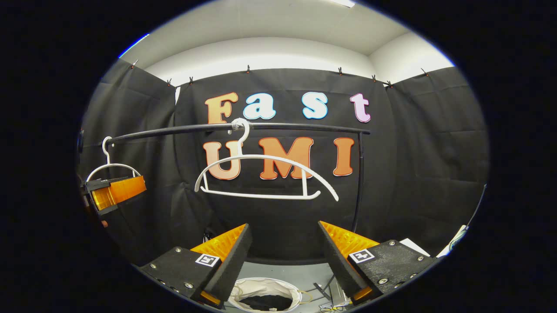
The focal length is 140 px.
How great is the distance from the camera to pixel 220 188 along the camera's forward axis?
0.993 m

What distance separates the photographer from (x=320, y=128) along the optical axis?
0.402 m

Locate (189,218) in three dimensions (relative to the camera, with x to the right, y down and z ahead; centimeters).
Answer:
(-78.6, 58.4, 91.0)

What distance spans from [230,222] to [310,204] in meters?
0.690

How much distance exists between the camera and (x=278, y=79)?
3.326ft

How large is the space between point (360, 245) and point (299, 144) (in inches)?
36.99

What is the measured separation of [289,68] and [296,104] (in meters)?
0.513

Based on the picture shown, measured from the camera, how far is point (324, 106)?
1.015 m

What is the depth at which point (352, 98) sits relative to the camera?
3.375 feet

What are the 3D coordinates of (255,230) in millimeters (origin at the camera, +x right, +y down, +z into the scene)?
(-205, 680, 1017)

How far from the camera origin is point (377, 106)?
1.034 m

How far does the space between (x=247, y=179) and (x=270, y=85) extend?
35.19 inches

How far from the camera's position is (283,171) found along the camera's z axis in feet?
3.275

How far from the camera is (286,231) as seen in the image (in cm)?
101.5

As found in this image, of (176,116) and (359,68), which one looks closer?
(176,116)

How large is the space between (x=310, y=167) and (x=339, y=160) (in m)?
0.235

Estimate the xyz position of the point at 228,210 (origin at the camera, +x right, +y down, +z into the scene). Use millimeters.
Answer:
(-417, 467, 1006)

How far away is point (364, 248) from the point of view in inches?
2.74

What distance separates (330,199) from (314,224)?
274mm
